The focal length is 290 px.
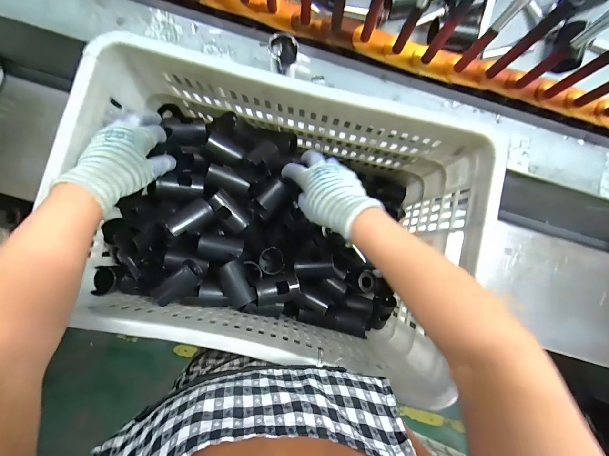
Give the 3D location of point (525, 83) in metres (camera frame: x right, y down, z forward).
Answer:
(0.329, -0.216, 0.433)

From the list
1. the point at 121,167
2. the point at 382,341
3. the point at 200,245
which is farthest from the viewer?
the point at 382,341

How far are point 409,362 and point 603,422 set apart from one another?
1.450m

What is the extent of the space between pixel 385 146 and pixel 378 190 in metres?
0.172

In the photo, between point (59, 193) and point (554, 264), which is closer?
point (59, 193)

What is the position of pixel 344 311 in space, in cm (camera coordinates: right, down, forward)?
(7.0, 14.6, 50.9)

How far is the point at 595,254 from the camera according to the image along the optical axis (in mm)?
617

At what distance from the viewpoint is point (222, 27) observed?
47.5cm

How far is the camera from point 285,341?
377 mm

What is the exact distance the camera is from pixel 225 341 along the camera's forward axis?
13.47 inches

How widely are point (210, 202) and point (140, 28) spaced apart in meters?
0.306

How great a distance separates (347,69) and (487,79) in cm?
21.7

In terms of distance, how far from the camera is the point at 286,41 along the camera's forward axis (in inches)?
16.21

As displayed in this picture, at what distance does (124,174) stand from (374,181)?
0.460 metres

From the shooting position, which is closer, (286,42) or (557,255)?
(286,42)

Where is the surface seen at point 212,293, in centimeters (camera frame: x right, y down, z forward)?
(-14.1, 10.0, 44.5)

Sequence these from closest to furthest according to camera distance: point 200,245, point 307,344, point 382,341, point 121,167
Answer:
point 121,167
point 307,344
point 200,245
point 382,341

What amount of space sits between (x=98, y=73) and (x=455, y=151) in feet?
1.560

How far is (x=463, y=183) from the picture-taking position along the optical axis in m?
0.418

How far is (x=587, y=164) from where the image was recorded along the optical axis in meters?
0.468

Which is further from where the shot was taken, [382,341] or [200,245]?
[382,341]

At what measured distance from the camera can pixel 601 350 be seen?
0.662 m

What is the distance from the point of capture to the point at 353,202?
0.363 metres
